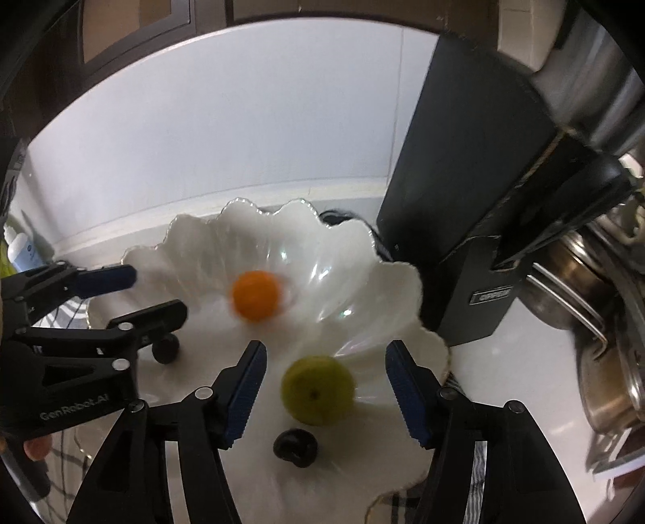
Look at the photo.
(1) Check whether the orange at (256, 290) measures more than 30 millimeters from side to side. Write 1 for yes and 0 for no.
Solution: 1
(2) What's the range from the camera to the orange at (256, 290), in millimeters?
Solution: 200
